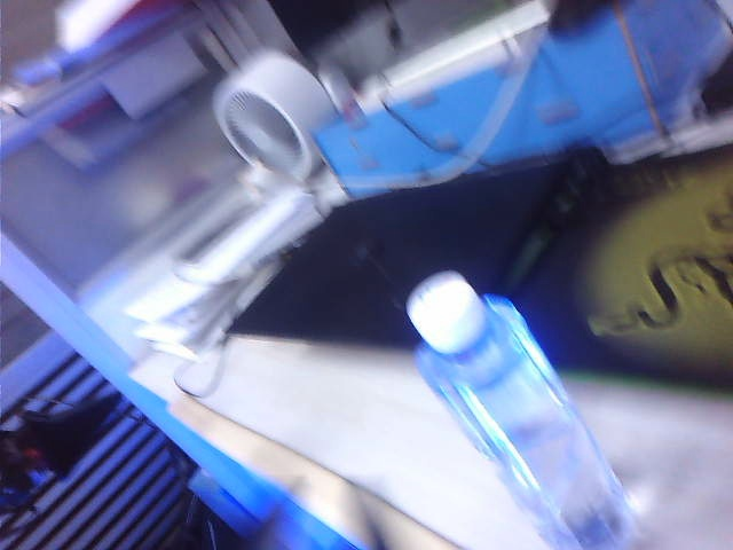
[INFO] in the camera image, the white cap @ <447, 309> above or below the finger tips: above
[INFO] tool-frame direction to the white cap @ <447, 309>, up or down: down
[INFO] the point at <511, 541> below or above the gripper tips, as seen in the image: below
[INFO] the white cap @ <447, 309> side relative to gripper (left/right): right
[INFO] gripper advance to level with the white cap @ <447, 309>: 129 mm
